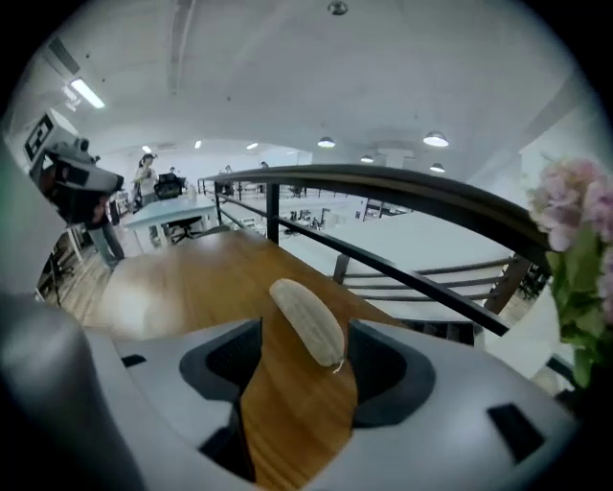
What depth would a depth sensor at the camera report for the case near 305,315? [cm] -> 20.1 cm.
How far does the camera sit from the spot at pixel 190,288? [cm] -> 28.9 cm.
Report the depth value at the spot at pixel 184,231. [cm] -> 204.8 cm.
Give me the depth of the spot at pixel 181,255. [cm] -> 40.7 cm.
